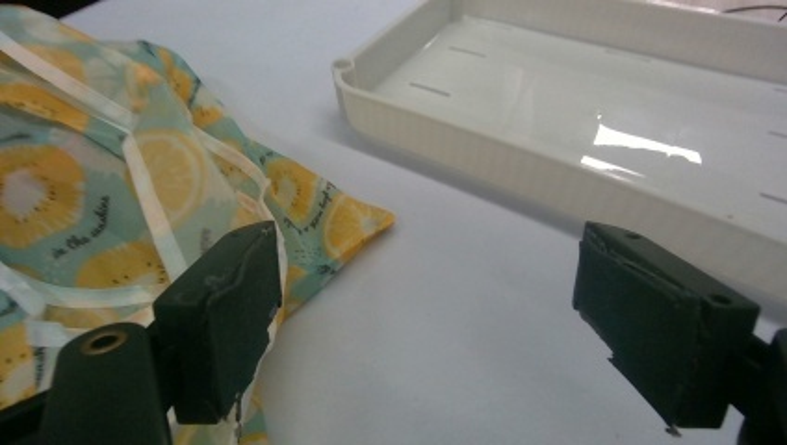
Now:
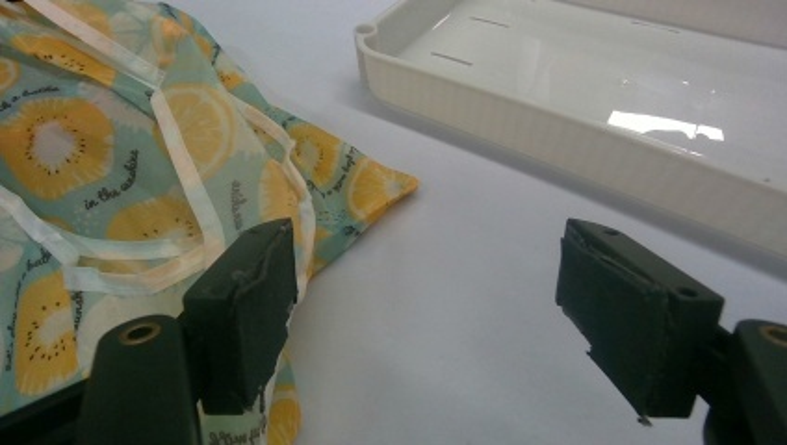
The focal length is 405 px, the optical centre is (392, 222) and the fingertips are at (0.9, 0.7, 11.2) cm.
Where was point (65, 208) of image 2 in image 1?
[33, 257]
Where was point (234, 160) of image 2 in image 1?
[204, 207]
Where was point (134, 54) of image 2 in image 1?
[108, 99]
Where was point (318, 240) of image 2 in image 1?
[291, 280]
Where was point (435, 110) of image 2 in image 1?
[411, 143]
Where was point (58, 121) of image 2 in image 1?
[28, 169]
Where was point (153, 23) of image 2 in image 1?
[126, 69]
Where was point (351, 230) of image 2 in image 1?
[326, 269]
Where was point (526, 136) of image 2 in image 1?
[502, 169]
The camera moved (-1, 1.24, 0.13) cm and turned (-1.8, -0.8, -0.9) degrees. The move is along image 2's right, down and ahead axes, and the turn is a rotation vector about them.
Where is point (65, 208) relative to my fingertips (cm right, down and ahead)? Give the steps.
Same point in image 1: (33, 257)
Lens distortion: small
Corrected for the turn = (33, 257) rotated by (1.8, 0.8, 0.9) degrees = (43, 238)
Shift in y = 238 − 208 = 30 px
Pixels from centre = 238 − 222 = 16 px
Depth = (focal length × move down − pixels from centre × move ahead) / shift = (405 × 1.24 − 16 × 0.13) / 30 = (502.2 − 2.08) / 30 = 500.12 / 30 = 16.7 cm
Right of the camera = (x − centre x) × depth / focal length = (65 − 392) × 16.7 / 405 = -13.5 cm
Down from the camera = (y − centre y) × depth / focal length = (208 − 222) × 16.7 / 405 = -0.6 cm
Offset = (right, down, depth) − fingertips = (-13.5, -0.6, 16.7) − (0.9, 0.7, 11.2) = (-14.4, -1.3, 5.5) cm
Would closing now pinch that exact spot? no
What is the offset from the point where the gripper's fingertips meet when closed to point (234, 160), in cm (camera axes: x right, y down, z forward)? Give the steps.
Same point in image 1: (204, 207)
Lens distortion: small
Corrected for the turn = (204, 207) rotated by (1.8, 0.8, 0.9) degrees = (211, 191)
Shift in y = 191 − 160 = 31 px
Pixels from centre = 191 − 222 = -31 px
Depth = (focal length × move down − pixels from centre × move ahead) / shift = (405 × 1.24 − (-31) × 0.13) / 31 = (502.2 − (-4.03)) / 31 = 506.23 / 31 = 16.3 cm
Right of the camera = (x − centre x) × depth / focal length = (234 − 392) × 16.3 / 405 = -6.4 cm
Down from the camera = (y − centre y) × depth / focal length = (160 − 222) × 16.3 / 405 = -2.5 cm
Offset = (right, down, depth) − fingertips = (-6.4, -2.5, 16.3) − (0.9, 0.7, 11.2) = (-7.3, -3.2, 5.1) cm
Would closing now pinch that exact spot? no
